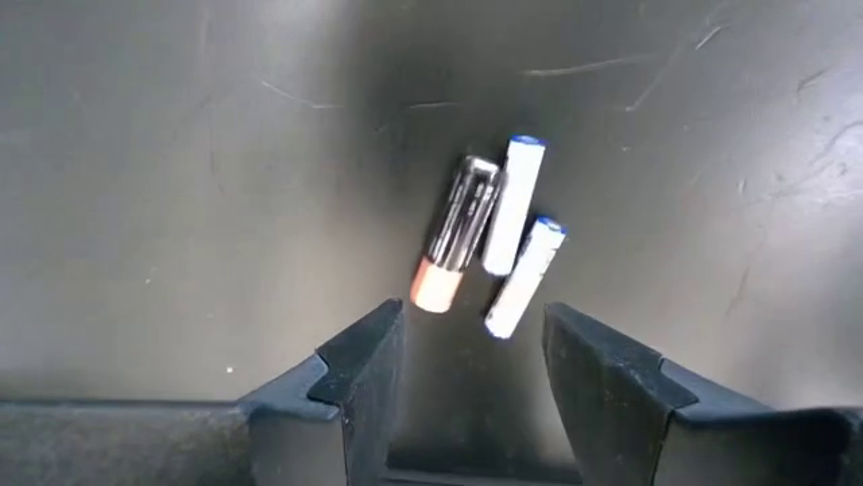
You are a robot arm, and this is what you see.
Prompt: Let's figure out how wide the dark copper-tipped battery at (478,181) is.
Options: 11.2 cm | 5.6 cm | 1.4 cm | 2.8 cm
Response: 1.4 cm

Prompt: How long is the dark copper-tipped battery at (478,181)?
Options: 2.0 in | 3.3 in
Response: 2.0 in

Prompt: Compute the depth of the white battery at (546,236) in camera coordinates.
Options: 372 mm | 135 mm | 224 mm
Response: 135 mm

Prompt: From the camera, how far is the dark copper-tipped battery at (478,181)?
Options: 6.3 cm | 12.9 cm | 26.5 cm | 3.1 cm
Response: 12.9 cm

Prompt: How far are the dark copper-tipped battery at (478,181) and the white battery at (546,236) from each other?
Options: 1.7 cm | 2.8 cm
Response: 2.8 cm

